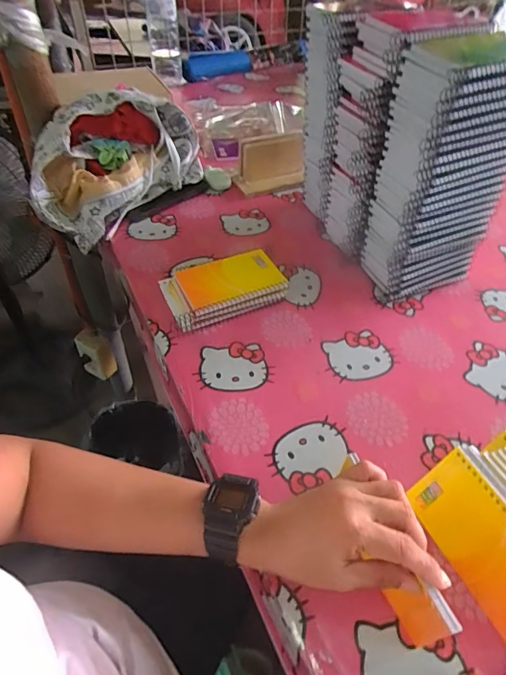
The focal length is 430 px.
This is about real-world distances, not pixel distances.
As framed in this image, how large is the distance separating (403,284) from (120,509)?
43.7cm

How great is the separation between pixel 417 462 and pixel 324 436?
9.6cm

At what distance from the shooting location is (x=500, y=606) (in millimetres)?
337

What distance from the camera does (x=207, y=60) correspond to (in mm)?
1226

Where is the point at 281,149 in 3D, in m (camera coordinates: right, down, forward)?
(0.051, -0.338, 0.767)

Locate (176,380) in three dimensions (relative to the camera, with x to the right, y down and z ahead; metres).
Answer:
(-0.089, 0.050, 0.500)

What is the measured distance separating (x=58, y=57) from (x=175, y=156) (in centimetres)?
64.1

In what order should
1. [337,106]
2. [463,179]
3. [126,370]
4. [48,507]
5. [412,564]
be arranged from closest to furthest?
[412,564] < [48,507] < [463,179] < [337,106] < [126,370]

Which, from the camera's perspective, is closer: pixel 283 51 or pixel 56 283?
pixel 283 51

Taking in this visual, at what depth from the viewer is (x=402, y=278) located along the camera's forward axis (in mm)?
564

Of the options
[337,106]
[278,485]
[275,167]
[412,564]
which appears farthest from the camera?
[275,167]

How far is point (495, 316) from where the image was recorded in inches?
23.00

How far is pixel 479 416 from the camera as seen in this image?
1.550 feet

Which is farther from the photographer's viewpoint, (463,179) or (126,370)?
(126,370)

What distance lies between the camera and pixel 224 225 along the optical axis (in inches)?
27.96

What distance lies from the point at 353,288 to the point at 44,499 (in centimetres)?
46.3

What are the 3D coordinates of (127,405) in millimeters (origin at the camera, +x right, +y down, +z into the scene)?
(-305, 165, 1043)

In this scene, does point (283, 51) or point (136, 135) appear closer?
point (136, 135)

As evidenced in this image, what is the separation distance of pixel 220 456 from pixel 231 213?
0.445 m

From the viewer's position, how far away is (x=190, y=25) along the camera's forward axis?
1.466 meters

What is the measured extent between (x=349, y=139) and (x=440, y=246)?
193mm

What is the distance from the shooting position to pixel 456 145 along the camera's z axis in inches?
17.62

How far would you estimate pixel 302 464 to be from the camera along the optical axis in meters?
0.433
